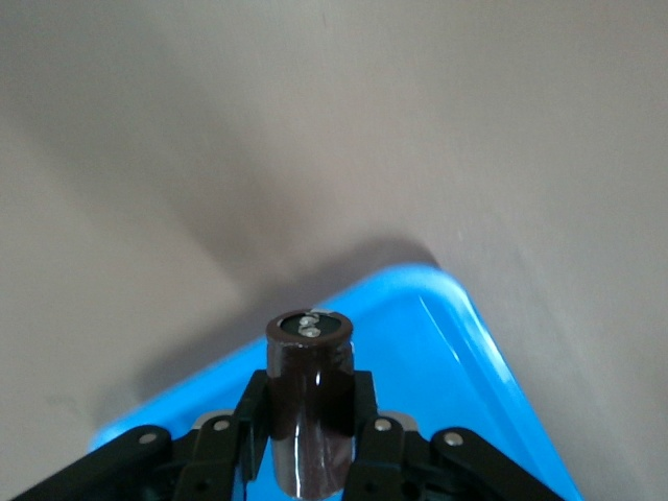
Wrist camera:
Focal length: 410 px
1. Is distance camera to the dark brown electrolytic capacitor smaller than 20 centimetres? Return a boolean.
true
